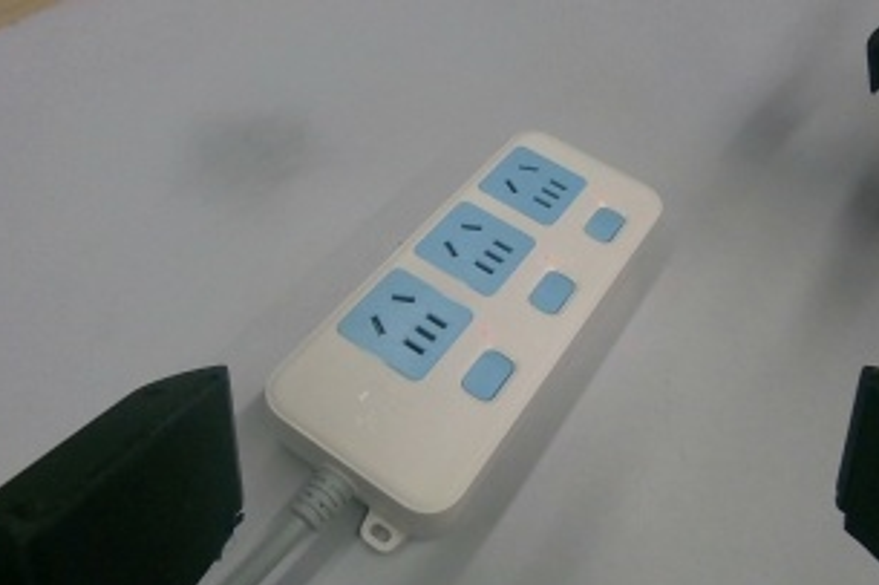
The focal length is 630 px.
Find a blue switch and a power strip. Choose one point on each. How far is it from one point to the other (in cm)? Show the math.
Blue switch: pixel (491, 370), depth ≈ 20.4 cm
Power strip: pixel (402, 393), depth ≈ 19.6 cm
Difference across the image ≈ 2.9 cm
Depth difference = 20.4 - 19.6 = 0.8 cm
Straight-line distance = sqrt(difference across the image^2 + depth difference^2) = sqrt(2.9^2 + 0.8^2) = 3.0 cm
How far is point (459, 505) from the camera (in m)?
0.185
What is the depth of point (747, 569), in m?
0.207
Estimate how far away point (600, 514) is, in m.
0.212
